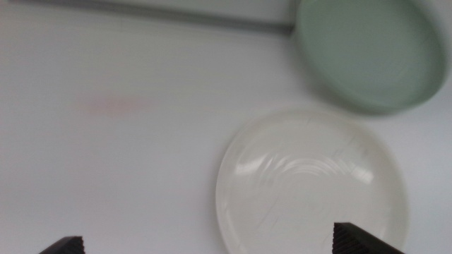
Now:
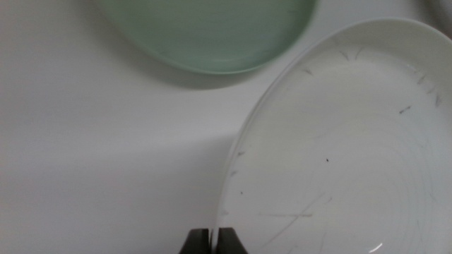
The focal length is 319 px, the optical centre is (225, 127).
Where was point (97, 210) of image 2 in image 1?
[285, 178]
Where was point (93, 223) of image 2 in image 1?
[281, 186]
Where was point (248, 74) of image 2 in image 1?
[400, 108]
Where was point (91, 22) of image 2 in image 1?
[299, 54]
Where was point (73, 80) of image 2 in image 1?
[282, 89]
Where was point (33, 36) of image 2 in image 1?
[263, 57]
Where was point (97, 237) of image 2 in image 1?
[282, 197]
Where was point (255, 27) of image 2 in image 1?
[407, 76]
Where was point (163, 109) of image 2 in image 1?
[337, 120]
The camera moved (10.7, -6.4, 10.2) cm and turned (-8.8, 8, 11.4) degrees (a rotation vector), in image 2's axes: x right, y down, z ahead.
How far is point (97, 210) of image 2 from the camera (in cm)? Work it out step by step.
Match in image 1: (285, 178)
Lens distortion: small
With the camera's turn undone = (285, 178) rotated by (8.8, -8, -11.4) degrees = (243, 120)
Disparity in x = 243 - 97 = 146 px
Pixels from centre = 243 - 225 = 18 px
Depth = (focal length * move right - pixels from centre * move ahead) / disparity = (319 * 10.7 - 18 * 10.2) / 146 = (3413.3 - 183.6) / 146 = 3229.7 / 146 = 22.1 cm
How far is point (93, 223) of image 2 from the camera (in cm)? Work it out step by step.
Match in image 1: (281, 186)
Lens distortion: small
With the camera's turn undone = (281, 186) rotated by (8.8, -8, -11.4) degrees = (241, 129)
Disparity in x = 241 - 93 = 148 px
Pixels from centre = 241 - 225 = 16 px
Depth = (focal length * move right - pixels from centre * move ahead) / disparity = (319 * 10.7 - 16 * 10.2) / 148 = (3413.3 - 163.2) / 148 = 3250.1 / 148 = 22.0 cm
